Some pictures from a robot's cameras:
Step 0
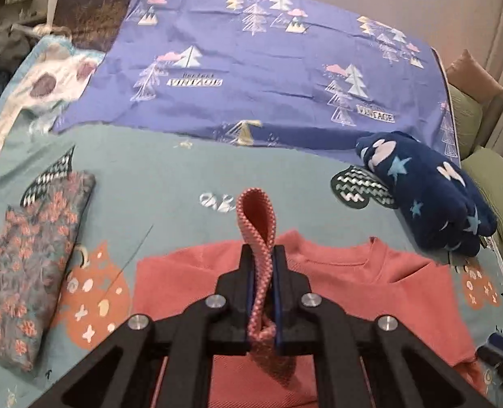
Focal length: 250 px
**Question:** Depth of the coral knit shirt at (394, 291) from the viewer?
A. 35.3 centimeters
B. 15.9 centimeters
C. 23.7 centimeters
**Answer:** C.

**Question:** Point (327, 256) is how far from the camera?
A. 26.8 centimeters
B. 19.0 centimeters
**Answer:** A.

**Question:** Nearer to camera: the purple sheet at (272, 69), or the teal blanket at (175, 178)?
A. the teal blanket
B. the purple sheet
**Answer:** A.

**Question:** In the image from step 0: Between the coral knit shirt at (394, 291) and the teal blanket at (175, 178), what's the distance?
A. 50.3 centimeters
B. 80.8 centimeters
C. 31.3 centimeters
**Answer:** C.

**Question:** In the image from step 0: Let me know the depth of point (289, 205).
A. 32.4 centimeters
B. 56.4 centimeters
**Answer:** A.

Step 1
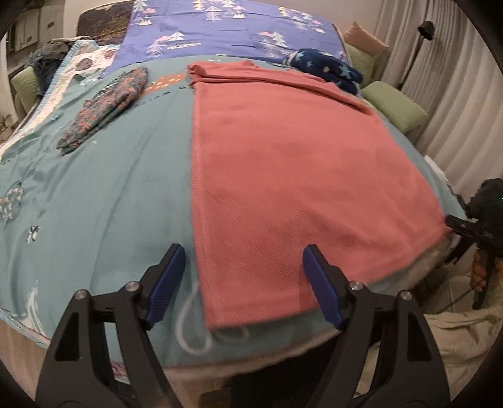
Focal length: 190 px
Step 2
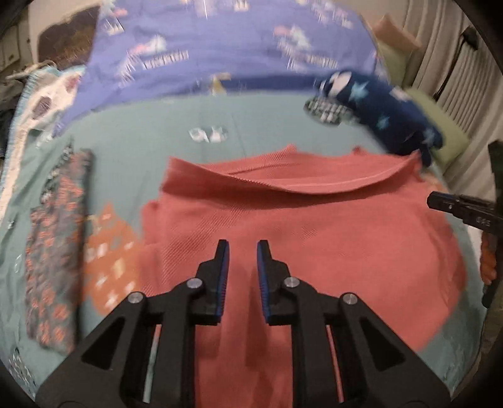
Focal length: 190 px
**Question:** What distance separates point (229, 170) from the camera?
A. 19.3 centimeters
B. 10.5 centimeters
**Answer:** A.

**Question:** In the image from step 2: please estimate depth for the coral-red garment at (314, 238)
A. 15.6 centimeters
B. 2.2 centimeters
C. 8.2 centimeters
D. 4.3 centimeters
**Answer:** A.

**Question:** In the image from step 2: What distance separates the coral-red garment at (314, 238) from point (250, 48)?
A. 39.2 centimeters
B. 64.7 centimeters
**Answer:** B.

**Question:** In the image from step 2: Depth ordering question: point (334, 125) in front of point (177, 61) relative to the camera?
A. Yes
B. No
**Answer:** A.

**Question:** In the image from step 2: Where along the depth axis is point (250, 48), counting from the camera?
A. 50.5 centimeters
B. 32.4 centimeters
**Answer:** A.

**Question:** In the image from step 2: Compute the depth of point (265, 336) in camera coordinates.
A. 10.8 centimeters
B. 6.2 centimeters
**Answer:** A.

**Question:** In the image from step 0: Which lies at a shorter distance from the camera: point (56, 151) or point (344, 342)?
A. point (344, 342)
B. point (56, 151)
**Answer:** A.

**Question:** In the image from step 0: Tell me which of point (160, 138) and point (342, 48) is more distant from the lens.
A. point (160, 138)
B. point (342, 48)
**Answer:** B.

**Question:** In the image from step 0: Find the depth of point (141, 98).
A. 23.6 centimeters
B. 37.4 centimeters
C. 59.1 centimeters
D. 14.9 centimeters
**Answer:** C.

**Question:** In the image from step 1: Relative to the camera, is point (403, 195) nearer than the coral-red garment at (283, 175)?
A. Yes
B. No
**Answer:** B.

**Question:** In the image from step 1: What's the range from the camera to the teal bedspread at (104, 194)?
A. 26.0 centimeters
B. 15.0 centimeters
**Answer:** B.

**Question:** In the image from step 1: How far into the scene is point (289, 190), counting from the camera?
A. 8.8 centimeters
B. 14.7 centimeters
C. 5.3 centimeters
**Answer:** B.

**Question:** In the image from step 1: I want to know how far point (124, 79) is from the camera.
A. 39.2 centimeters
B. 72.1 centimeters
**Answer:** A.

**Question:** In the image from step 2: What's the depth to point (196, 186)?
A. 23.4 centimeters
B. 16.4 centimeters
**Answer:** B.

